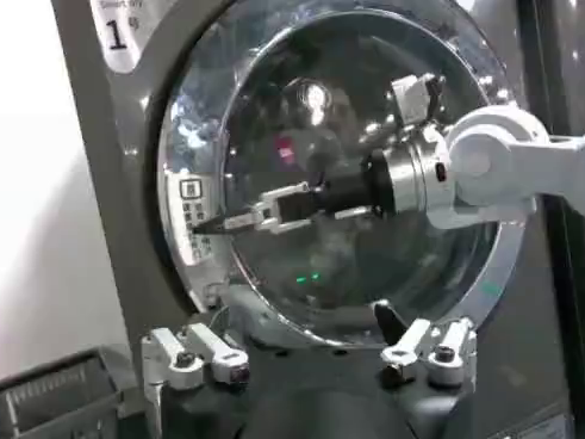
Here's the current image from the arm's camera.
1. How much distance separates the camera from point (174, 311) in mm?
476 mm
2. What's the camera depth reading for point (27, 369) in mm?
1033 mm
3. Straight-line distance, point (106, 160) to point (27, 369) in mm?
886 mm
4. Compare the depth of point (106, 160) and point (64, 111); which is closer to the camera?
Point (106, 160)
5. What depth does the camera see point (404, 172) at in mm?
381 mm
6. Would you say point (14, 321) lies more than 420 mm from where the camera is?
Yep
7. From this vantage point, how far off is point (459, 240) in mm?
503 mm
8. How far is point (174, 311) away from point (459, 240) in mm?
368 mm
